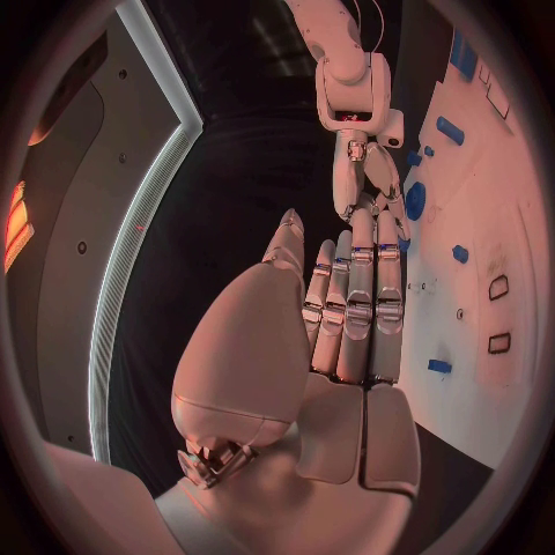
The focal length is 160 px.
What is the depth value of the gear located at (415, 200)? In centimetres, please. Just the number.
20.4

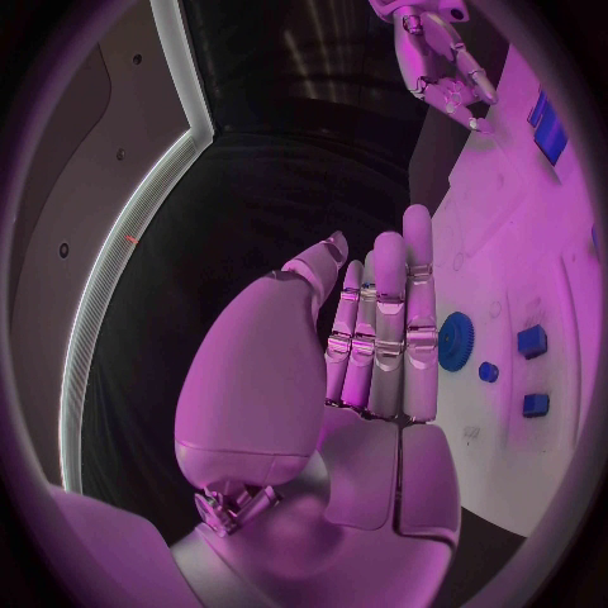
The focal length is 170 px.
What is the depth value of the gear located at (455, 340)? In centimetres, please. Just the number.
15.3

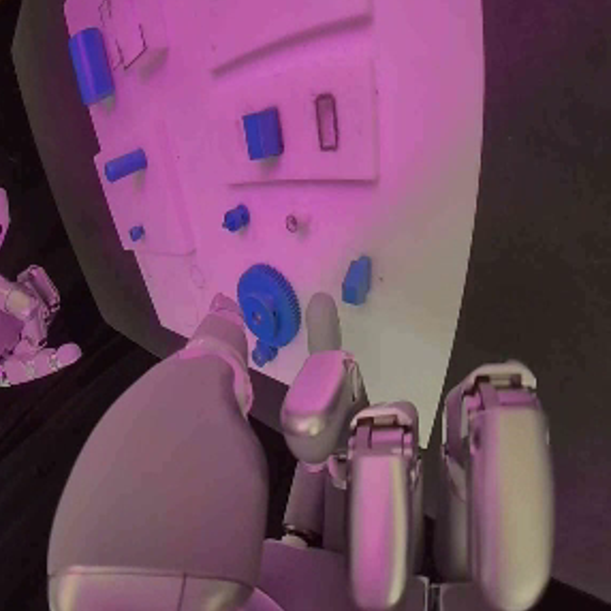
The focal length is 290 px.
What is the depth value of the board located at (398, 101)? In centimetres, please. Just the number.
13.5

